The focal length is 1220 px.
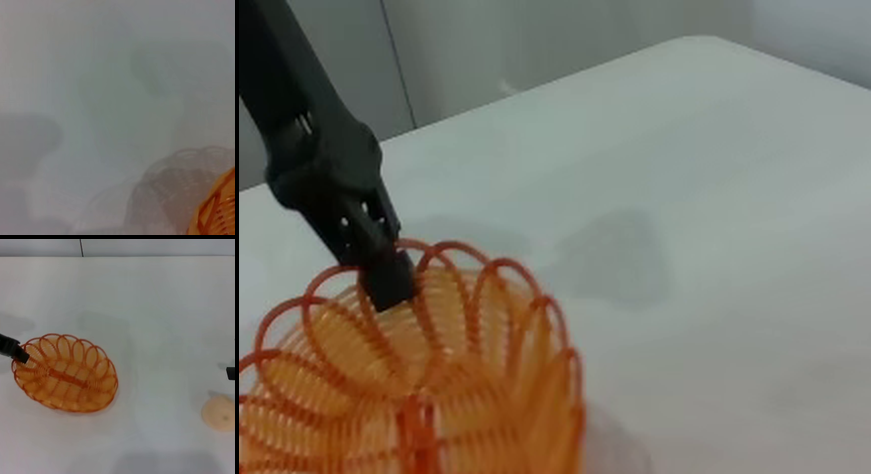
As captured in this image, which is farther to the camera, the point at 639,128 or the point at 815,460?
the point at 639,128

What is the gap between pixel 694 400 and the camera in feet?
1.76

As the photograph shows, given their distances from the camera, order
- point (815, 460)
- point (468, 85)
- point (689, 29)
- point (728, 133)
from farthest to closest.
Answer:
point (468, 85) > point (689, 29) > point (728, 133) > point (815, 460)

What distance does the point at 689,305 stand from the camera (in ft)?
1.98

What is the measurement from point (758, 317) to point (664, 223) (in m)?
0.11

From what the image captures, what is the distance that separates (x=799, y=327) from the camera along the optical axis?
22.47 inches

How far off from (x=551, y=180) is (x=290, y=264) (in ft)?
0.55

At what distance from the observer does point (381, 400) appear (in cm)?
47.1

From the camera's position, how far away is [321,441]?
465 millimetres

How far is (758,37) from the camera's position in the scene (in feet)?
3.03

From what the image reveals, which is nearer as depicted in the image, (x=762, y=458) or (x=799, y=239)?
(x=762, y=458)

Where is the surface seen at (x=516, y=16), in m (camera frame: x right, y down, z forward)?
(-0.045, -0.262, 1.444)

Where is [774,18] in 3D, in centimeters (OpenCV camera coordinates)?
(16.0, -15.9, 89.3)

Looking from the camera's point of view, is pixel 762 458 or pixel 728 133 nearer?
pixel 762 458

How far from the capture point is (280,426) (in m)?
0.47

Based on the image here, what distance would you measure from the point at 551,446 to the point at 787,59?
52.8cm

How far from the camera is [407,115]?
221.5 centimetres

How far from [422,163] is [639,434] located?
341mm

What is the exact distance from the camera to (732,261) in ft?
2.08

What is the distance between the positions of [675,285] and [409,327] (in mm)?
184

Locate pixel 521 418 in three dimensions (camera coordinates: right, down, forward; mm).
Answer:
(-13, 67, 454)

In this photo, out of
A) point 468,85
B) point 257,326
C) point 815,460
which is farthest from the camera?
point 468,85

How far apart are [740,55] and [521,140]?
0.18m
